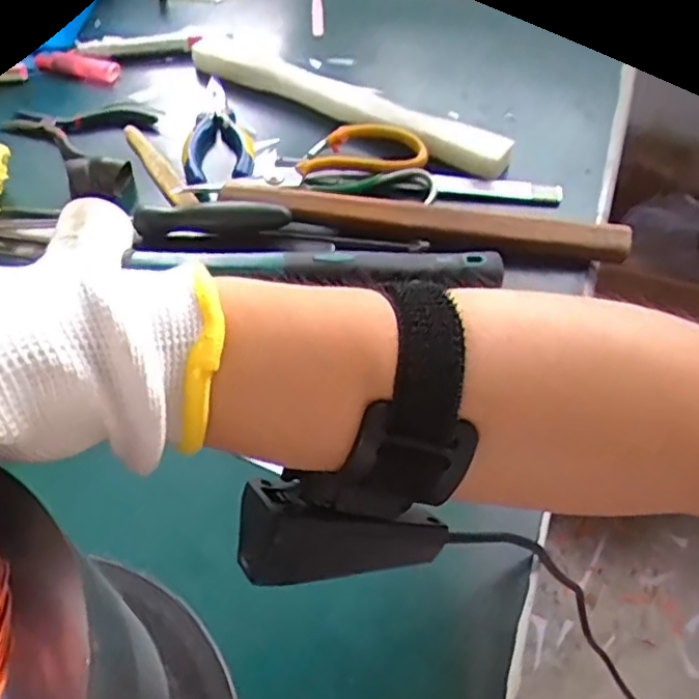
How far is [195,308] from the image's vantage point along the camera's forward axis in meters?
0.16

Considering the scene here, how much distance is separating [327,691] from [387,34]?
0.66m

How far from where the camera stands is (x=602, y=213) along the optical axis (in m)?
0.49

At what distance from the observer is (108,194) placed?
485mm

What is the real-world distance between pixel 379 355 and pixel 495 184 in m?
0.36

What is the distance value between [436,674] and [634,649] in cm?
93.2

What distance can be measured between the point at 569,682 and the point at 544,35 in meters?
0.92

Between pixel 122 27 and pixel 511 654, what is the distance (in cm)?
65.4

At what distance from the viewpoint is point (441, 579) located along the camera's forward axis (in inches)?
12.72

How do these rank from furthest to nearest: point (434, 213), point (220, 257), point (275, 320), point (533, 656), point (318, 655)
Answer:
point (533, 656) → point (434, 213) → point (220, 257) → point (318, 655) → point (275, 320)

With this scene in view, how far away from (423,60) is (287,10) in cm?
14.5

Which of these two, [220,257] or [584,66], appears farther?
[584,66]

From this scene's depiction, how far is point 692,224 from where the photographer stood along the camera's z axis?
0.83 meters

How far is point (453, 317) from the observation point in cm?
18.9

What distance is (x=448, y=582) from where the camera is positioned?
322mm

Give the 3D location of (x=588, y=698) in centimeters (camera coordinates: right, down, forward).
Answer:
(36.3, 53.0, 100.0)

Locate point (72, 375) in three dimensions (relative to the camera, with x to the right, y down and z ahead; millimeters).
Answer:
(-63, 6, 149)

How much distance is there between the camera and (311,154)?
0.50m

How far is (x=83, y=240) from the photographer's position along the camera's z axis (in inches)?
15.65

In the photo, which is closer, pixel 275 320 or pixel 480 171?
pixel 275 320

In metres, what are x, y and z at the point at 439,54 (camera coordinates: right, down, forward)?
(0.088, -0.290, 0.648)

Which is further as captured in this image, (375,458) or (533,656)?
(533,656)

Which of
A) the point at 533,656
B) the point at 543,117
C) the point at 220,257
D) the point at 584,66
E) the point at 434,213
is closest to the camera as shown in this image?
the point at 220,257
